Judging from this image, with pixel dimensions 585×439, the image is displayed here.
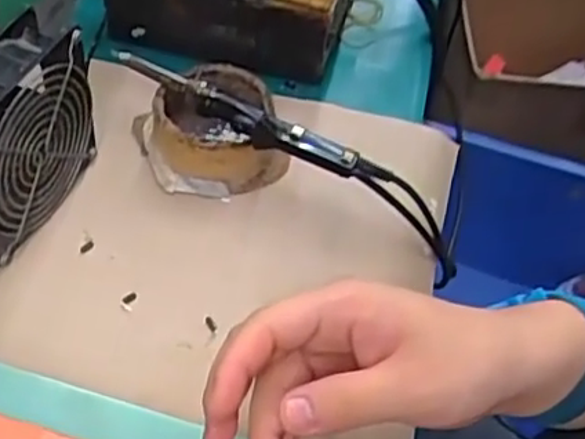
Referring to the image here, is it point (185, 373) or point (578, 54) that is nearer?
point (185, 373)

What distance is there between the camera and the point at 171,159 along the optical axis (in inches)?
20.99

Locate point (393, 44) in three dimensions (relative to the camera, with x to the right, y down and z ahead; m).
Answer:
(0.080, -0.139, 0.646)

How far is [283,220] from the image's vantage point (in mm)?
532

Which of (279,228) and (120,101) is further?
(120,101)

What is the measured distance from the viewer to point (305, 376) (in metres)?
0.39

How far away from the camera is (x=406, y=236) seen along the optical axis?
0.54 meters

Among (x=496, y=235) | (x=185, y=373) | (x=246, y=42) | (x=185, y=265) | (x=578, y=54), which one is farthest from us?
(x=578, y=54)

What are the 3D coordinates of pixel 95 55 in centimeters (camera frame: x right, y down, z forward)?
(-15.6, -13.0, 61.2)

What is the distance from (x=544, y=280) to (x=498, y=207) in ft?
0.49

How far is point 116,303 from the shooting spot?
482 mm

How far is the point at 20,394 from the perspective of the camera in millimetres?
405

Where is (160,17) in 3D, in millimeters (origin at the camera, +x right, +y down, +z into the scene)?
(-101, -156, 600)

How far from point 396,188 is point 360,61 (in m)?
0.16

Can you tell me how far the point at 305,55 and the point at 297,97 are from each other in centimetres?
3.1

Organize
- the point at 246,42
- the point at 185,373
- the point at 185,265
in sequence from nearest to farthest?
the point at 185,373
the point at 185,265
the point at 246,42

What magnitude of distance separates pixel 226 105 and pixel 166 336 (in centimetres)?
15.9

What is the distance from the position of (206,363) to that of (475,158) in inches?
29.37

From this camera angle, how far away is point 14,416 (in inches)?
15.71

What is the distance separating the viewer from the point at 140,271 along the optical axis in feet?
1.63

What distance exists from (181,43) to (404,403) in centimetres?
37.0

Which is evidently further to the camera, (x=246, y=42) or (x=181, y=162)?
(x=246, y=42)

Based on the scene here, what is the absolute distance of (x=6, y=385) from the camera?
15.97 inches
